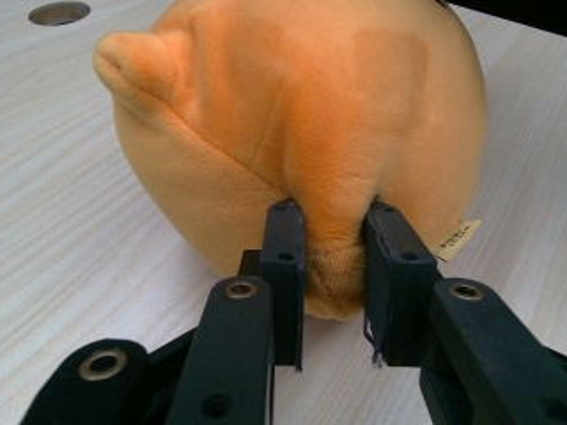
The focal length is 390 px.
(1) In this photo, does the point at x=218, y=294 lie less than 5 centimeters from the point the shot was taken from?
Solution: No.
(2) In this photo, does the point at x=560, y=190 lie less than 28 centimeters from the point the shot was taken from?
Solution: Yes.
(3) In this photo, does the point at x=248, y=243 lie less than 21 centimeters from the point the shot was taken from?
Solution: Yes.
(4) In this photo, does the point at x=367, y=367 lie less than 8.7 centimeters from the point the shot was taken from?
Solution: No.
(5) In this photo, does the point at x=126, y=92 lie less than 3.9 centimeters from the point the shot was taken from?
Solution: No.
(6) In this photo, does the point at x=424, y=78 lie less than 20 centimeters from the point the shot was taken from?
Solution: Yes.
